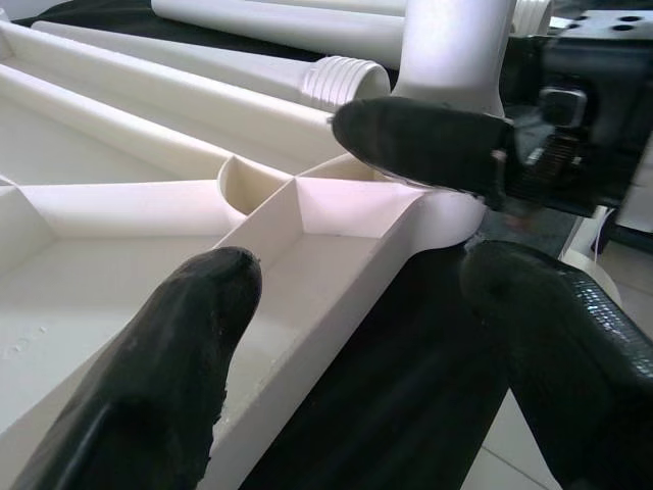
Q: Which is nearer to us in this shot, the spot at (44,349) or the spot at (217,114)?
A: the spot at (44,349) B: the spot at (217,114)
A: A
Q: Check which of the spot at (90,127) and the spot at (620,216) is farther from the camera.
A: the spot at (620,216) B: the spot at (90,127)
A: B
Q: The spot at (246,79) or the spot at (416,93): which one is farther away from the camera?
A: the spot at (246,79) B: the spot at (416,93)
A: A
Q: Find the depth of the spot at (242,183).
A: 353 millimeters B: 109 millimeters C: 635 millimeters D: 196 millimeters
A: D
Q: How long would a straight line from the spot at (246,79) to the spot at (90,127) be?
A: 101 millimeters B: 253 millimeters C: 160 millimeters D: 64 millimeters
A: A
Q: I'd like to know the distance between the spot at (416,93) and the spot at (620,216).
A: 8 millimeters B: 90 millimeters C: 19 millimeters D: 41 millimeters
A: B
